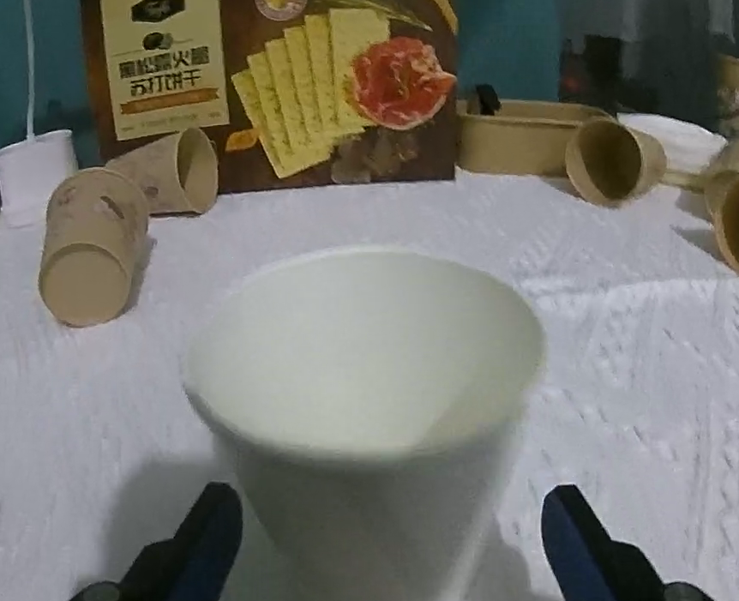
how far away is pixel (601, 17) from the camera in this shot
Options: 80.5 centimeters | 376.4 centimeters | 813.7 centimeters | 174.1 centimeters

80.5 centimeters

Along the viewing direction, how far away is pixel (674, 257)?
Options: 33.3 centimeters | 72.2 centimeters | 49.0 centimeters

33.3 centimeters

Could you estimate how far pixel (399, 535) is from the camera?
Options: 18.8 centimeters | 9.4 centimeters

9.4 centimeters

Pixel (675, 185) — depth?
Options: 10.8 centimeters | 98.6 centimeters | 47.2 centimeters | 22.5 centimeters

47.2 centimeters

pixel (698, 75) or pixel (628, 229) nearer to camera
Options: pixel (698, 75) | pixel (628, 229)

pixel (628, 229)

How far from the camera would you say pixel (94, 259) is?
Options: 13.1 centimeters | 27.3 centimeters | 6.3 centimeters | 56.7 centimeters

27.3 centimeters

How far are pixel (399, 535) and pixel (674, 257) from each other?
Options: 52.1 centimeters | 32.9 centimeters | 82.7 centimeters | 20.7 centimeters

32.9 centimeters

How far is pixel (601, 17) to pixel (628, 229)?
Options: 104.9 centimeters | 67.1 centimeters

67.1 centimeters

